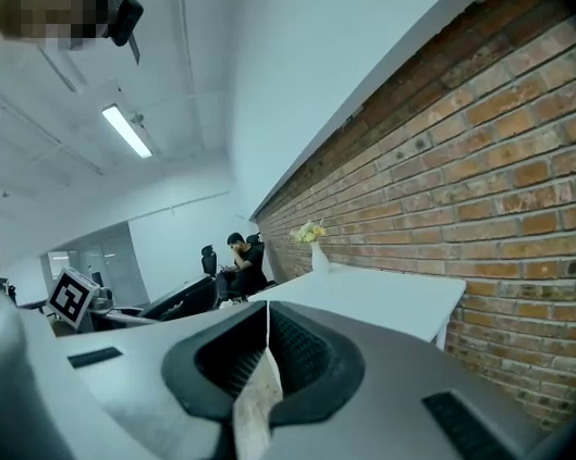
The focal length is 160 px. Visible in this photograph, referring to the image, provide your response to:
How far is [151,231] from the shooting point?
99.58 inches

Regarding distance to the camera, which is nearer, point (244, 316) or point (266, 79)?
point (244, 316)

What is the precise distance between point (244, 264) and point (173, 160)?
8.380 ft

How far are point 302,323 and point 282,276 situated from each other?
242.1 cm

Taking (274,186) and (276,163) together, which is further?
(274,186)

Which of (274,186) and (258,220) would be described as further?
(258,220)

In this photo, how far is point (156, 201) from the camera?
2.549 meters

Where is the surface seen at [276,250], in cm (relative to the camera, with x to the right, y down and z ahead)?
(-16.7, 29.5, 232.2)

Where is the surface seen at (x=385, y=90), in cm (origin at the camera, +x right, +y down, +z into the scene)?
(34.3, -45.5, 40.3)

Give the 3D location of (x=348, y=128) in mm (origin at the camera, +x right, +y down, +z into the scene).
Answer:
(270, -427, 615)

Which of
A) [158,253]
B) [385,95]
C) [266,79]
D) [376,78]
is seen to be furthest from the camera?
[158,253]

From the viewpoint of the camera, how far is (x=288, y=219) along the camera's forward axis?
1.565m

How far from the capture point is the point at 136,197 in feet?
7.911

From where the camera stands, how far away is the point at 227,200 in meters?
2.954

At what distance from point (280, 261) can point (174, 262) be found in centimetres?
204.4

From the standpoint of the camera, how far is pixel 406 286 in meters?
0.513

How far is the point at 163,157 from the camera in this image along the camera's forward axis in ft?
8.126

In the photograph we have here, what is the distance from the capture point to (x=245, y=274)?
2114 millimetres

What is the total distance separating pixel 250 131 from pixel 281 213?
2.861 ft

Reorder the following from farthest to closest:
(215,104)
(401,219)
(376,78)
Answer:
(215,104), (401,219), (376,78)

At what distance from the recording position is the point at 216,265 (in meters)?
2.494

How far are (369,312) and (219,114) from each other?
2803 millimetres

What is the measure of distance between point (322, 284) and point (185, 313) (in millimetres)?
681
